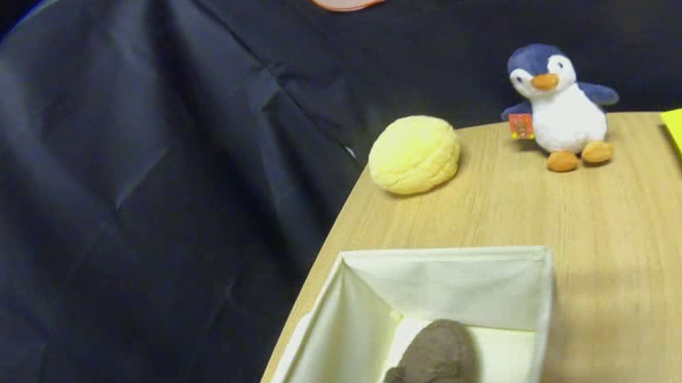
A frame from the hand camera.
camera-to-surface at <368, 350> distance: 12.7 inches.
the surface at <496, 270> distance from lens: 9.1 inches.
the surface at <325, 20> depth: 30.6 inches.
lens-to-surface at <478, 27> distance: 23.9 inches.
